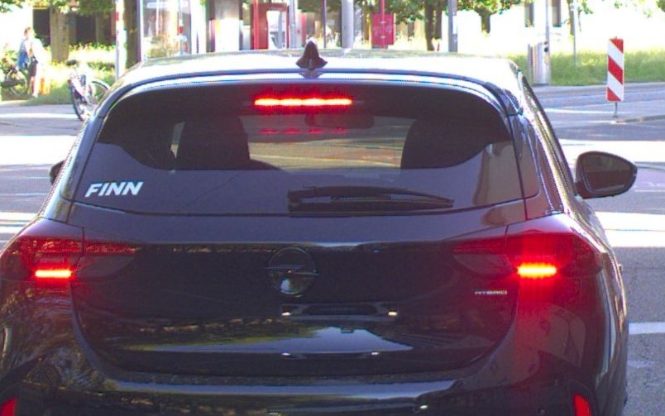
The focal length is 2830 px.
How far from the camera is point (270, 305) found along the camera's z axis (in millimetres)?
6918

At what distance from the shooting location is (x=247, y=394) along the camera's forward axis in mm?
6981

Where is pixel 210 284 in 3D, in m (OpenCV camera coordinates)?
(-0.30, 0.19, 7.02)

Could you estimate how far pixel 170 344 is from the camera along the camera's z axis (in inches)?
277

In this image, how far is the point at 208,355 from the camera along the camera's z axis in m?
7.03

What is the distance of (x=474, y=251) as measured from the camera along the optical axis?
7.00 meters

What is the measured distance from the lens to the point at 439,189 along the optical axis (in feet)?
23.6

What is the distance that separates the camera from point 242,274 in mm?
6805

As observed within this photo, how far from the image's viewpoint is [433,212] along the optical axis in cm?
706

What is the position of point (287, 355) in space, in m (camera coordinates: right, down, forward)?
(-0.11, 0.36, 6.97)

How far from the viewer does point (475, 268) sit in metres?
7.03
